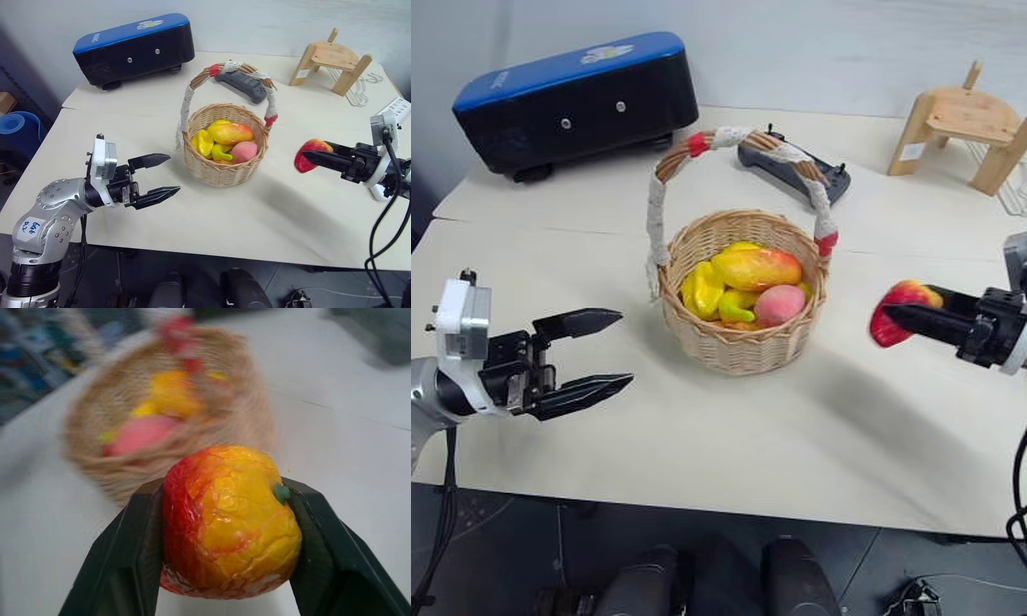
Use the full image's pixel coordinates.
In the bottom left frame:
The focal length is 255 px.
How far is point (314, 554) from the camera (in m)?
0.064
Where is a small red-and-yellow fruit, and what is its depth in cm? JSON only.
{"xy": [228, 520], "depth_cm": 6.5}
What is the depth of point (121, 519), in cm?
6.8
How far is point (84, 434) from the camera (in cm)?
26.2
